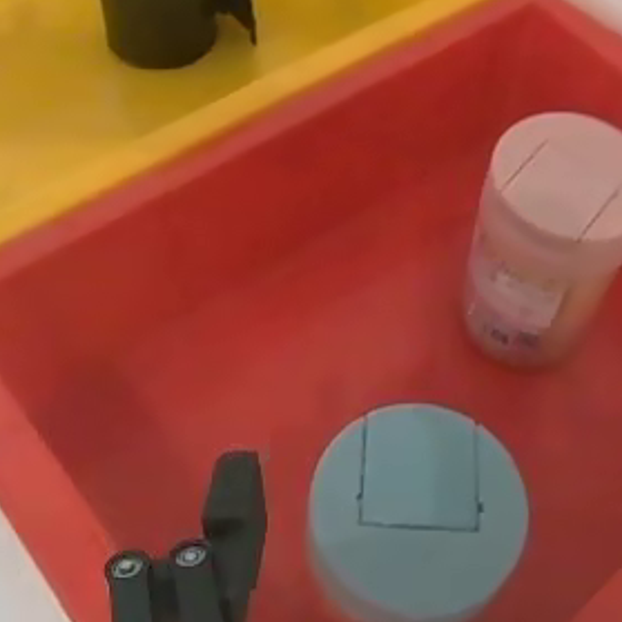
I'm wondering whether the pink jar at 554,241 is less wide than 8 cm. Yes
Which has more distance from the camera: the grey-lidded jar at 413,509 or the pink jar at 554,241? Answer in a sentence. The farther one is the pink jar.
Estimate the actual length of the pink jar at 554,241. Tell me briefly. Around 8.7 cm long.
